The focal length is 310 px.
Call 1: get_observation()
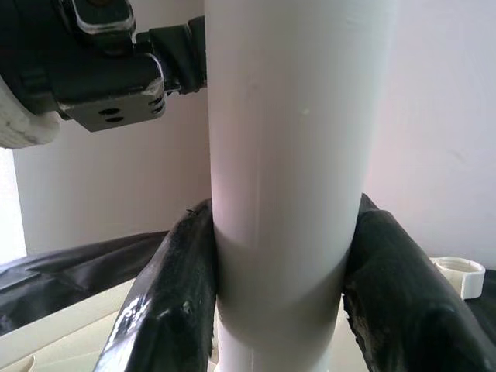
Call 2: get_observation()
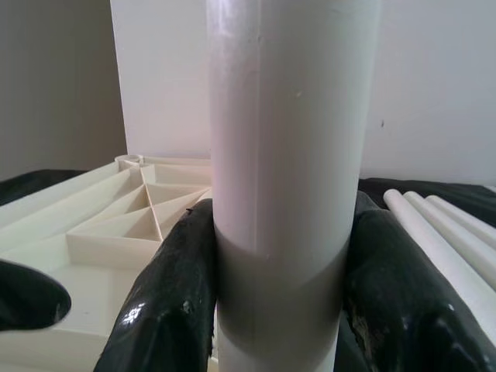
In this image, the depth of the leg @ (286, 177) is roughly 2.4 inches.
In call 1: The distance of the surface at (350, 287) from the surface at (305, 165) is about 1.2 inches.
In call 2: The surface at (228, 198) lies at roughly 2.6 inches from the camera.
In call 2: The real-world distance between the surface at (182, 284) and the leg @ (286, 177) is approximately 1.1 inches.
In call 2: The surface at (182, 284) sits 2.3 inches from the camera.
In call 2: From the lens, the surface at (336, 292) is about 2.9 inches away.
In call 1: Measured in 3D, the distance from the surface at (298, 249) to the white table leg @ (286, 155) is 0.8 inches.
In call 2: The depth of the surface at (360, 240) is 2.7 inches.
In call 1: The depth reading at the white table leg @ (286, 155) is 2.4 inches.
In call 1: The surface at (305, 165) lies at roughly 2.4 inches from the camera.
